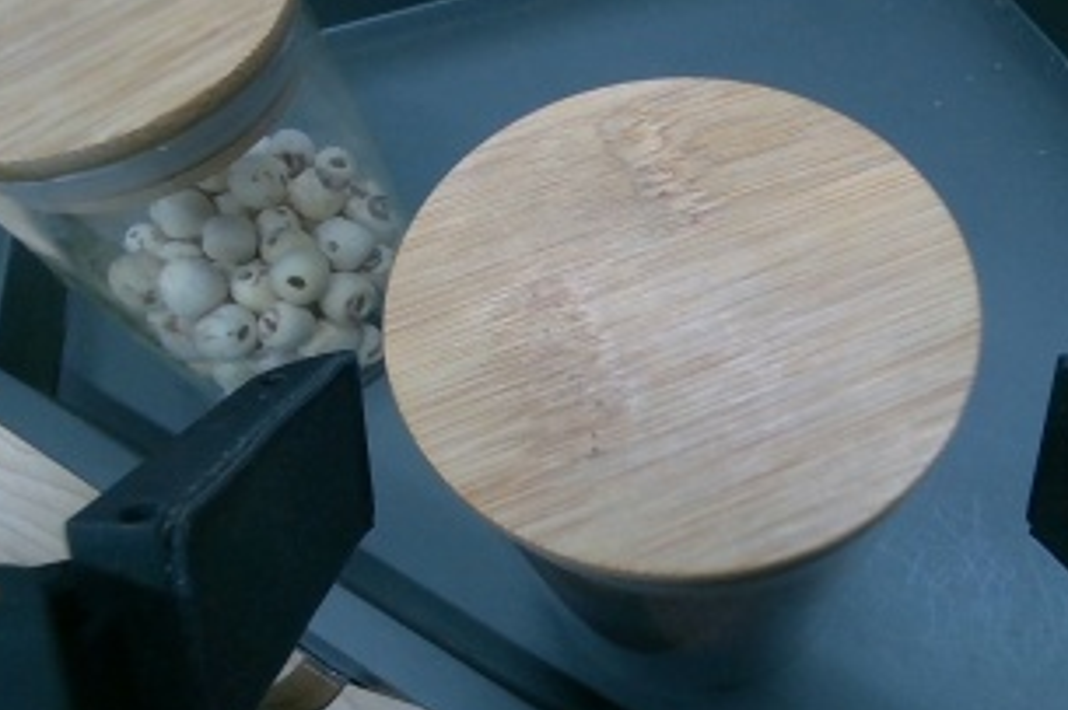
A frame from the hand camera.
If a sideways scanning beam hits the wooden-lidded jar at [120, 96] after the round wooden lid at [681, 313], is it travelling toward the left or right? Left.
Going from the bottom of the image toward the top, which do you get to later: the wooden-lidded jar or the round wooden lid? The wooden-lidded jar.
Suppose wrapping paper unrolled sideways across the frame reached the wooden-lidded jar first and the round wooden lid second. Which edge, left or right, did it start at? Left.
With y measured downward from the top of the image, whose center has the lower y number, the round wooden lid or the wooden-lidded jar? The wooden-lidded jar.
